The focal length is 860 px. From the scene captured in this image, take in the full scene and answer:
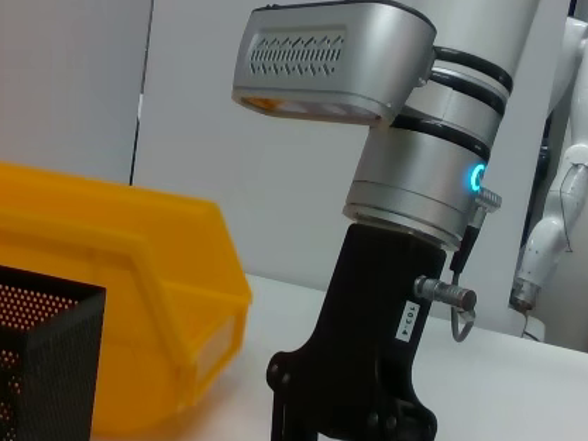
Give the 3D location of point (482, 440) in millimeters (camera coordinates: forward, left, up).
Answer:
(558, -120, -140)

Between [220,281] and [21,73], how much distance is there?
25.6 cm

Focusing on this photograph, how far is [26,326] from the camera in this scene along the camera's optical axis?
0.39 m

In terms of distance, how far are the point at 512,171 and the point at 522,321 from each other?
1615 millimetres

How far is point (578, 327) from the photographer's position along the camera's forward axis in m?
2.76

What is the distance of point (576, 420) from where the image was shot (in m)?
0.62

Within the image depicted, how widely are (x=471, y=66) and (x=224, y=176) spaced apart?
51.0 cm

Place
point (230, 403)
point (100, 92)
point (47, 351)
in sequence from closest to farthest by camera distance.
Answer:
point (47, 351) < point (230, 403) < point (100, 92)

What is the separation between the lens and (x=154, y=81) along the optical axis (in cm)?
87.7

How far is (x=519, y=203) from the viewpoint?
811 millimetres

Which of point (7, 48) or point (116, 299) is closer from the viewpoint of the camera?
point (116, 299)

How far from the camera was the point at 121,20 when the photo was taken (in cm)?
81.5

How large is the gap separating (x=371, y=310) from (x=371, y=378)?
29mm

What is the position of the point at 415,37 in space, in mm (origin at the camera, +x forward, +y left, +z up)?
(342, -48, 73)

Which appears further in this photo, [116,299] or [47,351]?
[116,299]

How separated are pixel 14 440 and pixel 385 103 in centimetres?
19.0

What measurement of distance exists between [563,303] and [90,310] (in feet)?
8.47

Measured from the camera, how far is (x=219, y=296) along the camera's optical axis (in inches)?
22.25

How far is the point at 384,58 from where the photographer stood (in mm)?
337

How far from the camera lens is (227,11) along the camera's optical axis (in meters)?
0.85

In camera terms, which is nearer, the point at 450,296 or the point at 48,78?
the point at 450,296

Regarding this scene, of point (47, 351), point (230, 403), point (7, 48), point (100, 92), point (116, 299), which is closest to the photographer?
point (47, 351)

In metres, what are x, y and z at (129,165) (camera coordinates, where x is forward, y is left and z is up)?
(0.889, 0.172, 0.058)
